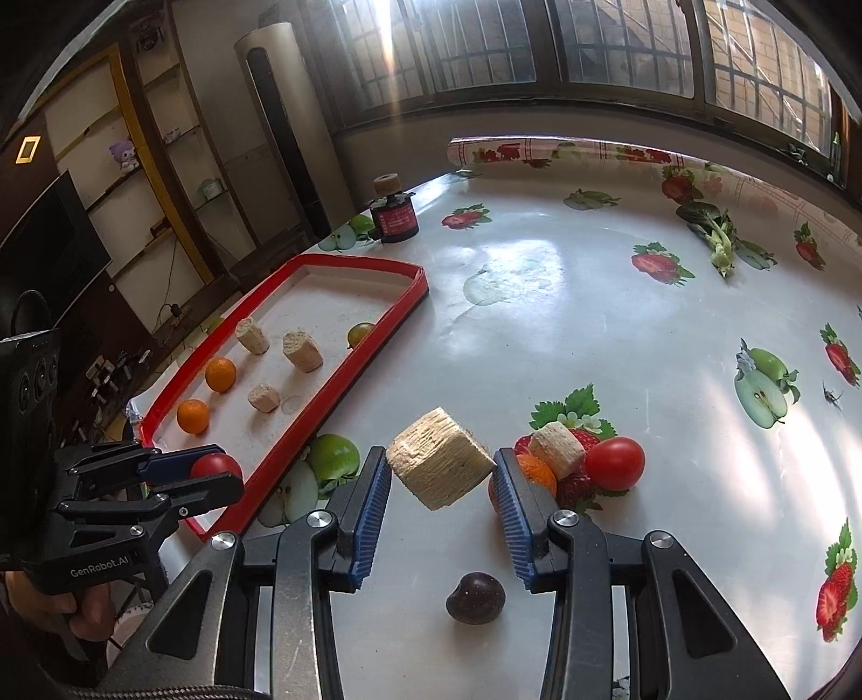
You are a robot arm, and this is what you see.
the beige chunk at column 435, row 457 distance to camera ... 106 millimeters
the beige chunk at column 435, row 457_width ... 31 millimeters
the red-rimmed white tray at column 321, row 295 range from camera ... 362 millimeters
